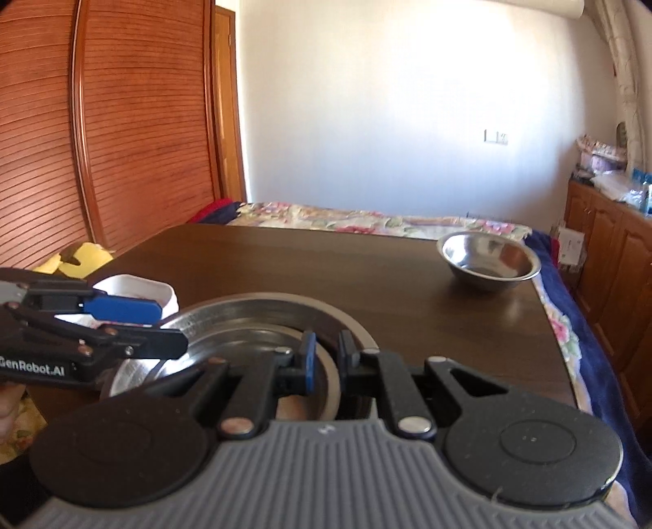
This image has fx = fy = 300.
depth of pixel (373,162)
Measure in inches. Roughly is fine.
Roughly 80 in from the viewpoint.

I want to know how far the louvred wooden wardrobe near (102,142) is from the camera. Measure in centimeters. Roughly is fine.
It's about 75 cm away.

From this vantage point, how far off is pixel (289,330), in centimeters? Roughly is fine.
18 cm.

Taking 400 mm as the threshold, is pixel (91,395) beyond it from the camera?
no

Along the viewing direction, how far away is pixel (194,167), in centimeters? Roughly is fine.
Around 122 cm.

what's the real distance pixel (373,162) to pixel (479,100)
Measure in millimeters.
Roughly 880 mm in a straight line.

